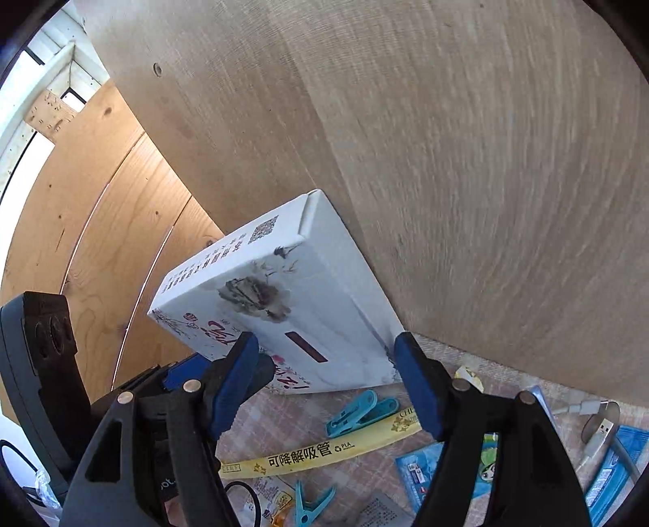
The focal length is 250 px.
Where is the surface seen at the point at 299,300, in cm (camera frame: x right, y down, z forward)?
(-1.0, 1.2, 10.0)

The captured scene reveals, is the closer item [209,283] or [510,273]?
[510,273]

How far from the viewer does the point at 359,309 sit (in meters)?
0.102

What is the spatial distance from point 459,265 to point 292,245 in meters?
0.058

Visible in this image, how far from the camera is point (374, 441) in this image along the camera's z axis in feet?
0.458

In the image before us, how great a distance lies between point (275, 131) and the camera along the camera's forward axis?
0.248ft

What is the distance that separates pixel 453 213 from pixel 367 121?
34 mm

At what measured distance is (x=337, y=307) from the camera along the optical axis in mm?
101

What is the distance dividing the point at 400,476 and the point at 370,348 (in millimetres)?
108

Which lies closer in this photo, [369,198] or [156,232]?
[369,198]

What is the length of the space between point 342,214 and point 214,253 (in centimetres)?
6.5

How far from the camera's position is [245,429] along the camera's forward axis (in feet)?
0.630

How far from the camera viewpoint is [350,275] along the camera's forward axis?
3.87 inches

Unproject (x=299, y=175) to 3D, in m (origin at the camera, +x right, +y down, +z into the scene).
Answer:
(-0.010, -0.036, 0.089)

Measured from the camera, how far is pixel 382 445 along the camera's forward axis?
13.8cm

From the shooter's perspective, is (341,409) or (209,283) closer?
(209,283)

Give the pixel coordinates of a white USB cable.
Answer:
[596,438]

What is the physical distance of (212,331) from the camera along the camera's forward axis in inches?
4.99

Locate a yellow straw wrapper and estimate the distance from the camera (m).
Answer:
(324, 450), 0.148 m
